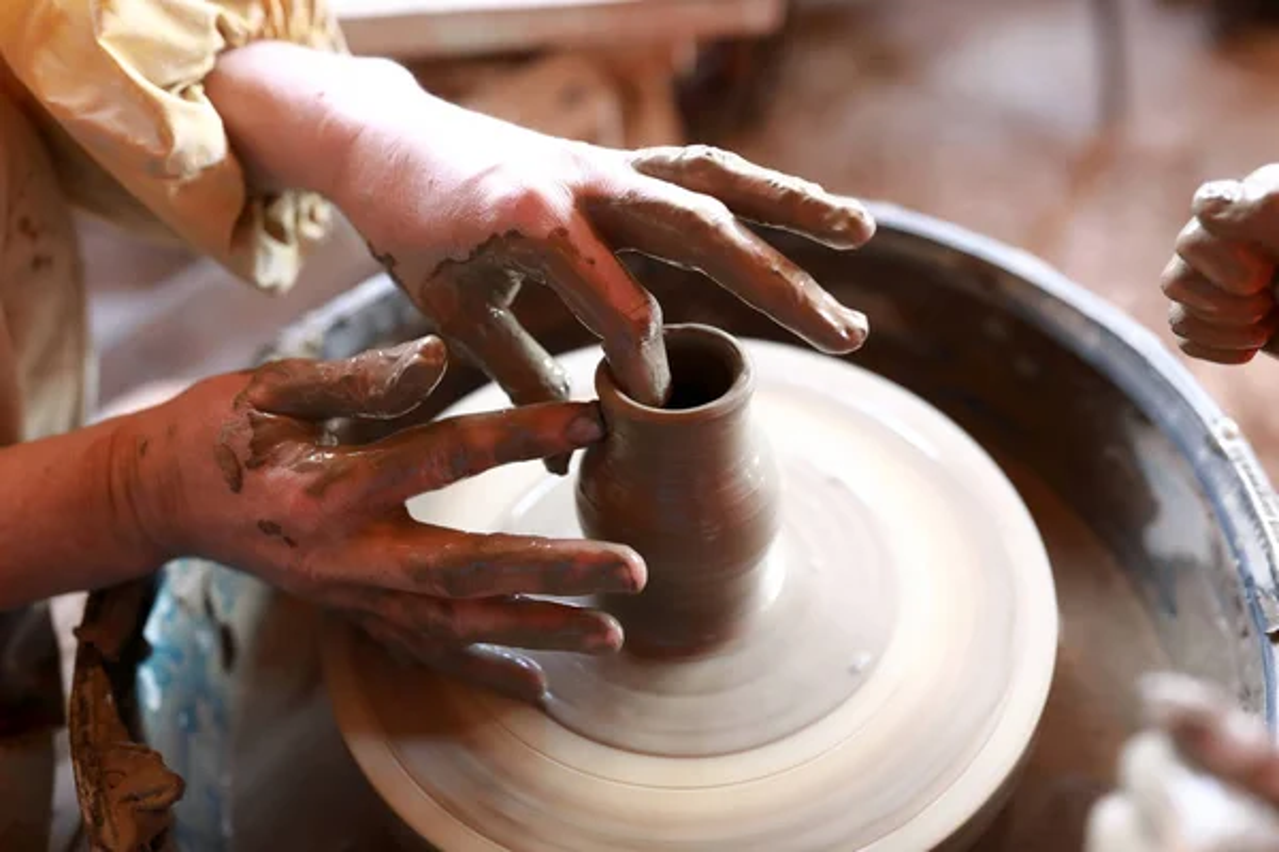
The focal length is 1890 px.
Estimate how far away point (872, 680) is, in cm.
64.5
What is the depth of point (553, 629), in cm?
60.0
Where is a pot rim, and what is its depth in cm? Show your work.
Position in the image: (695, 412)
Edges: (602, 403), (749, 361)
Size in pixels = √((749 - 602)² + (403 - 361)²) = 153 px
Physical size ≈ 4.9 cm
Distance = focal length × physical size / size in pixels = 1890 × 4.9 / 153 = 60.5 cm
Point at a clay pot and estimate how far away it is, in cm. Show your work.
Position in the image: (685, 497)
Edges: (685, 326), (685, 650)
Size in pixels = 650 - 326 = 324 px
Physical size ≈ 10.6 cm
Distance = focal length × physical size / size in pixels = 1890 × 10.6 / 324 = 61.8 cm
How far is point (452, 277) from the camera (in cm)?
61.2
